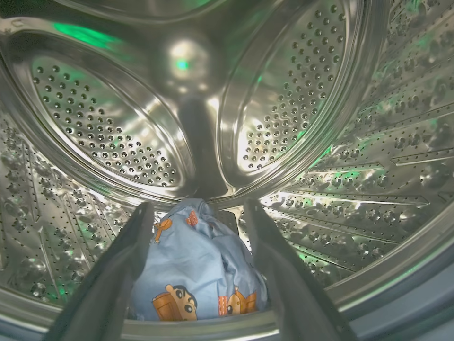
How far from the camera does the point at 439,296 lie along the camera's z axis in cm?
11.7

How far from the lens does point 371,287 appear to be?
14.8 cm

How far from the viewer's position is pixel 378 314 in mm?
140

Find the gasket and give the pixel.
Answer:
(446, 293)

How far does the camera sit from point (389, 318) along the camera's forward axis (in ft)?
0.445
